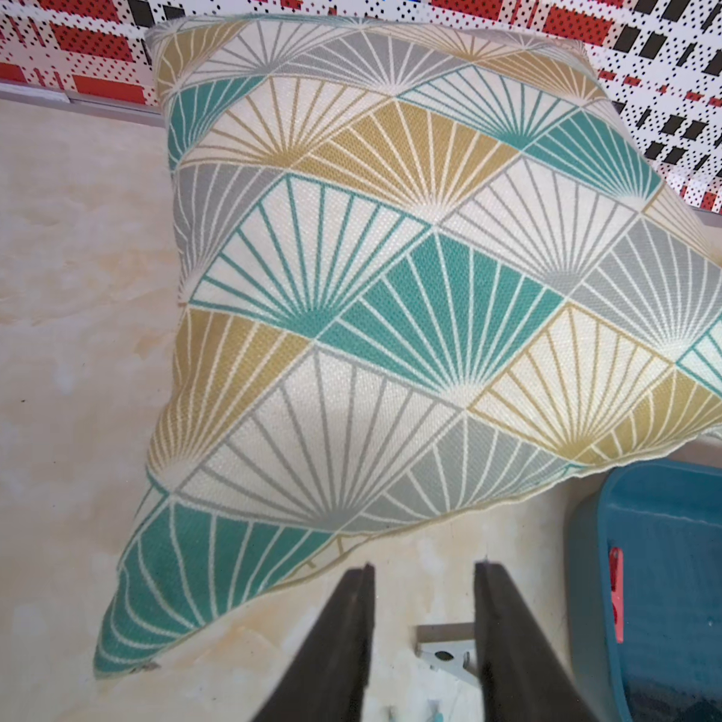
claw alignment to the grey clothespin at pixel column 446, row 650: right: 2 cm, down: 18 cm
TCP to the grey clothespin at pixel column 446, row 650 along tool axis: 8 cm
